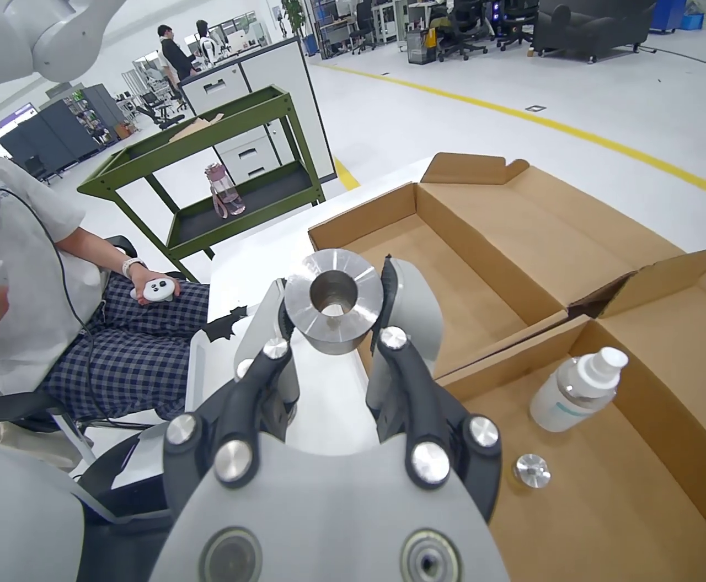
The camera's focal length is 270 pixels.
How far is the spot at 349,120 from the spot at 251,278, in millimetres?
2930 mm

How far is the spot at 446,370 away from the spot at 454,130, in millimetres?
2365 mm

Is the distance from the camera to the small white bottle smaller than the distance from the camera to the spot at 135,22? Reply YES or NO. Write "can't see it" for anything that's not in the picture.
YES

